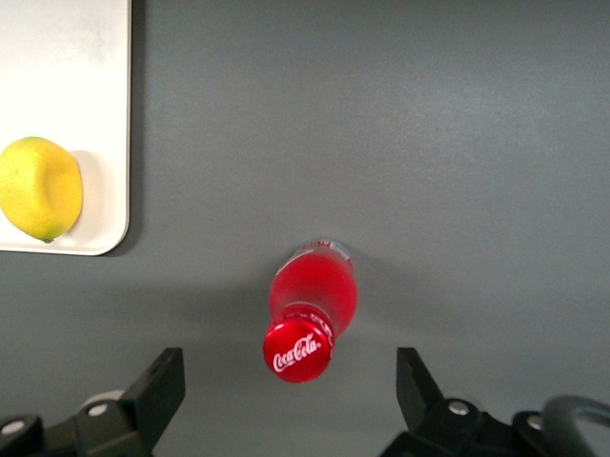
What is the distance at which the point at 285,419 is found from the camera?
0.330m

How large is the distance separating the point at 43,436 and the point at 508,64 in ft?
1.185

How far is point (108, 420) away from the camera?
0.301ft

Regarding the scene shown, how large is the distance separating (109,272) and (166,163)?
0.366 feet

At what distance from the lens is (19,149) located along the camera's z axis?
0.902 feet

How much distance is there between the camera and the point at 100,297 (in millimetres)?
329

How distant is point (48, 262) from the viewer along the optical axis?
329 millimetres

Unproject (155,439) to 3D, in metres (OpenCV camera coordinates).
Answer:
(-0.049, 0.067, 0.116)

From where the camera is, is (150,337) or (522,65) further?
(150,337)

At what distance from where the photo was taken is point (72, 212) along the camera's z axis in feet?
0.999

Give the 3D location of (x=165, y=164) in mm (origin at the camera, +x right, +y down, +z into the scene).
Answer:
(-125, -56, 317)

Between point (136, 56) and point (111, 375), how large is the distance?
28.6 centimetres

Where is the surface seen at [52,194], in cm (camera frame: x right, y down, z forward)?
(-20.2, -2.7, 28.6)

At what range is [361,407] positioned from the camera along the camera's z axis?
0.325 m

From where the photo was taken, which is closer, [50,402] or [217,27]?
[217,27]

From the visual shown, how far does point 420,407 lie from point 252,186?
0.792ft

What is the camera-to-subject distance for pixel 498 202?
0.306 meters

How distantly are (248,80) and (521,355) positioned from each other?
1.091 feet

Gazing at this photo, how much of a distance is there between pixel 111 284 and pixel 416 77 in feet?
1.048

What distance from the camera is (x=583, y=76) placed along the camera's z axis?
0.295 m

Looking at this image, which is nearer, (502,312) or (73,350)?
(502,312)
